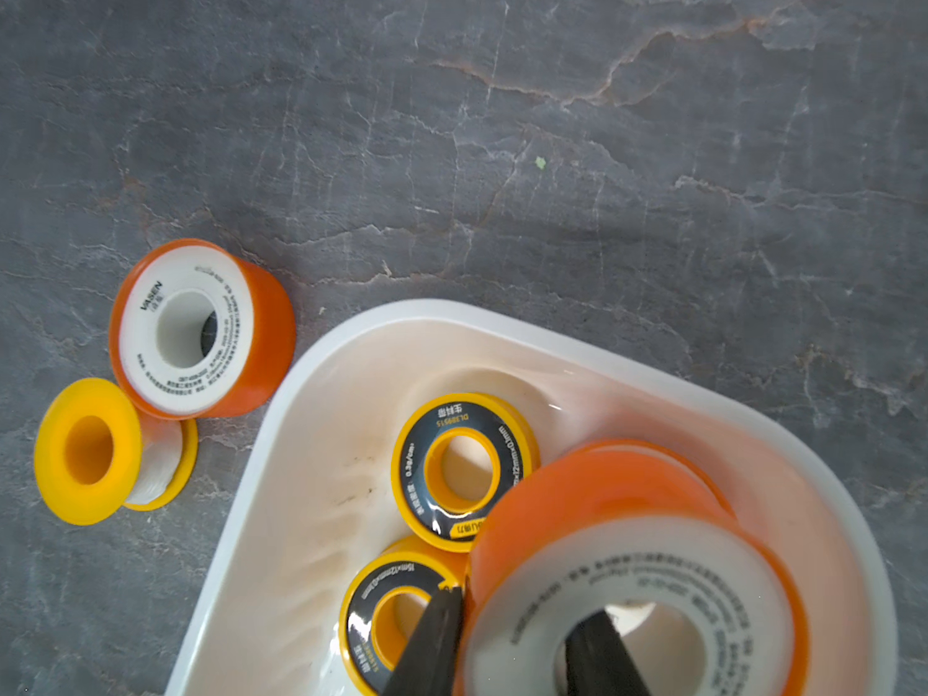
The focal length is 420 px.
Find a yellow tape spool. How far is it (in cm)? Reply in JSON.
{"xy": [88, 454], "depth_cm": 18.6}
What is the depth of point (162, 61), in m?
0.22
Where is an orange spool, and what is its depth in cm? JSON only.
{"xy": [204, 329], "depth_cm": 19.9}
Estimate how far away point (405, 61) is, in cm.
19.4
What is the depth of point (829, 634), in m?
0.10
